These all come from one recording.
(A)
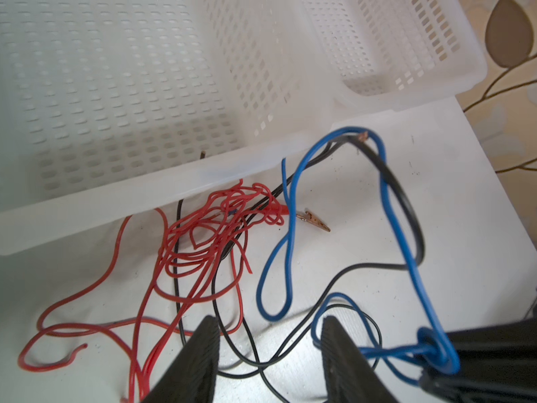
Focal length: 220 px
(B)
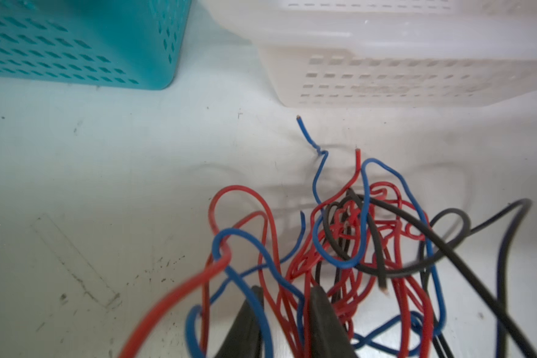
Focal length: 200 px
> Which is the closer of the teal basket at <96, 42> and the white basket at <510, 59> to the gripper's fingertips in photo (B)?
the white basket
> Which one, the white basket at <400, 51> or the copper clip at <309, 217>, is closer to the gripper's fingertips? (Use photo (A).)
the copper clip
